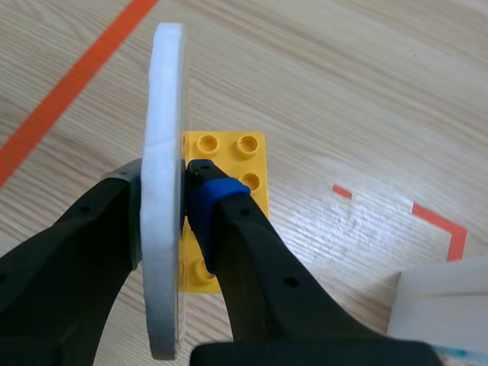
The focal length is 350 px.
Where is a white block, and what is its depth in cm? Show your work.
Pixel: (443, 306)
Opposite edges: (437, 264), (437, 347)
Apparent size = 347 - 264 = 83 px
Actual size: about 4.6 cm
Distance from the camera = focal length * actual size / apparent size = 350 * 4.6 / 83 = 19.4 cm
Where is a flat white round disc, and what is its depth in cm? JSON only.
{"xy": [162, 82], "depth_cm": 8.6}
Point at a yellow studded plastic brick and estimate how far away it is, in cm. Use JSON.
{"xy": [229, 149], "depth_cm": 16.9}
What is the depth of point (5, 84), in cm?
26.4
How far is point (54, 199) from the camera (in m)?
0.235
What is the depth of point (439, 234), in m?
0.257
